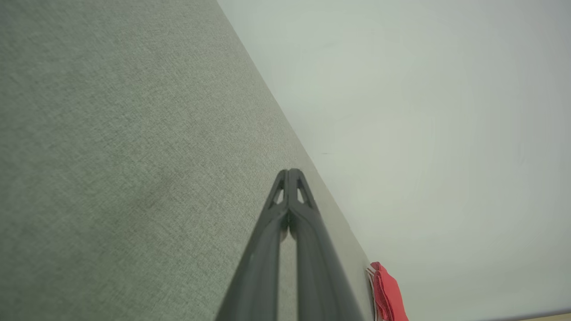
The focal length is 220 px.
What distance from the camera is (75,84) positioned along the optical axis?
0.441 ft

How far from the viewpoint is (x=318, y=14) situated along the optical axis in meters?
0.48

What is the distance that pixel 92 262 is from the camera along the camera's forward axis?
0.381 ft

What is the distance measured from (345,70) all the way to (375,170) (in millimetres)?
310

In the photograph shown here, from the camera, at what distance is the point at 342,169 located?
2.184 feet

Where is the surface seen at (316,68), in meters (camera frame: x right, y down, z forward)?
(0.076, -0.248, 0.534)

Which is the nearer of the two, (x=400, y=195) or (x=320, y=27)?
(x=320, y=27)

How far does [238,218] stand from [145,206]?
9.4 centimetres

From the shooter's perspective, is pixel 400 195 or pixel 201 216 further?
pixel 400 195

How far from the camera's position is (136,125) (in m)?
0.16

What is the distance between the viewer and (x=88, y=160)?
128 millimetres

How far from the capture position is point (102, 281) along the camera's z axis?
11.7 centimetres

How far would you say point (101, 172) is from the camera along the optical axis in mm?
133

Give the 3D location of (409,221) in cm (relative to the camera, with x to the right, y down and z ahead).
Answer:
(43.4, 18.7, 74.6)

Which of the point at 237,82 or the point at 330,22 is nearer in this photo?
the point at 237,82

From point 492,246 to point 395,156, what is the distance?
0.54 metres

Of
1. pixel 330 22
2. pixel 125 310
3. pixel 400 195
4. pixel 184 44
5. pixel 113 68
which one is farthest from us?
pixel 400 195

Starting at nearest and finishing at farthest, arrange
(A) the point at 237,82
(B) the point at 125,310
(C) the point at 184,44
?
(B) the point at 125,310
(C) the point at 184,44
(A) the point at 237,82

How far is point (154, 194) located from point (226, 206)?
73 millimetres

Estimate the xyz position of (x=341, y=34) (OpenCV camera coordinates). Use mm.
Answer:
(128, -310, 494)

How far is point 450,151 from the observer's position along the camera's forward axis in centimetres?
60.7

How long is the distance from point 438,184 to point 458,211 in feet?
0.47

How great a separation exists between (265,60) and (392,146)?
1.377 ft
